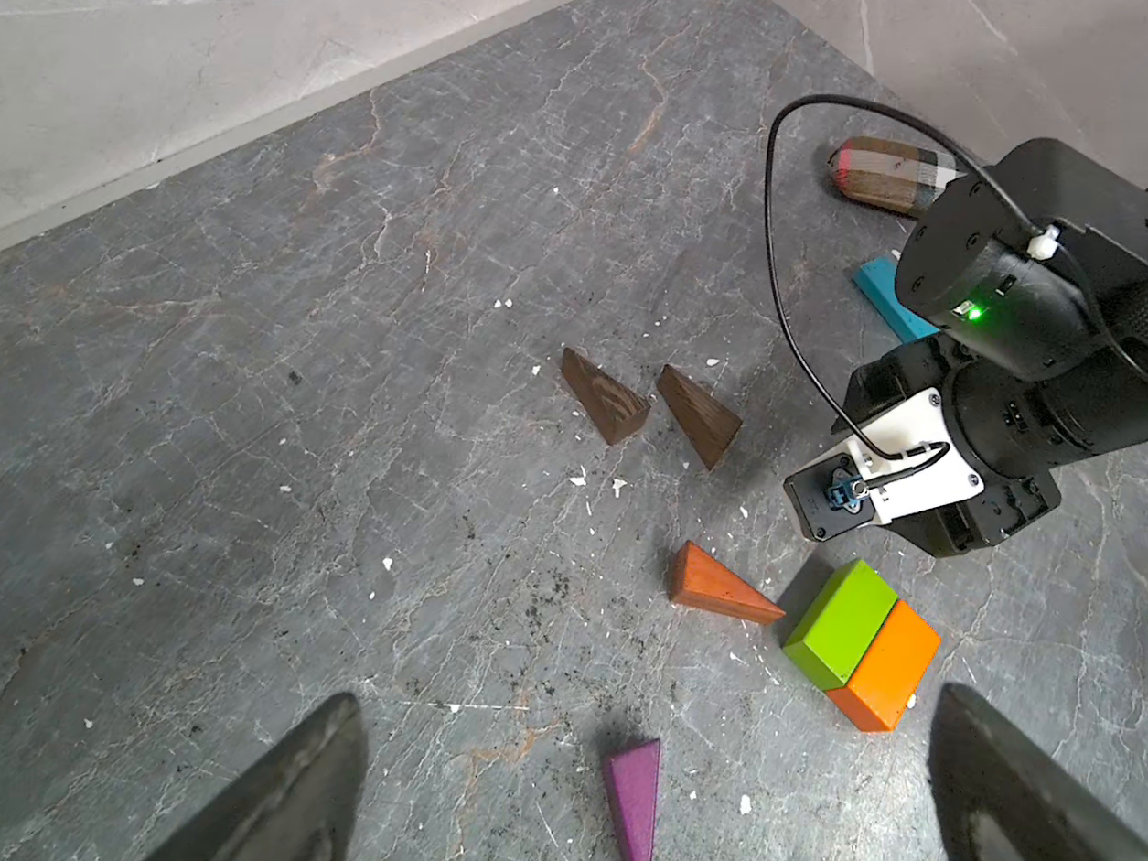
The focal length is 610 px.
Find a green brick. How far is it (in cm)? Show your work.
Location: (838, 628)
Endpoints: (807, 677), (874, 571)
Span in the image = √((874 - 807)² + (677 - 571)²) = 125 px
True span ≈ 6.6 cm
Distance = focal length · true span / span in the image = 610 · 6.6 / 125 = 32.2 cm
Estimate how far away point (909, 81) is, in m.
0.667
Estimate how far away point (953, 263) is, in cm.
21.4
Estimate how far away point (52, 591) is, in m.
0.290
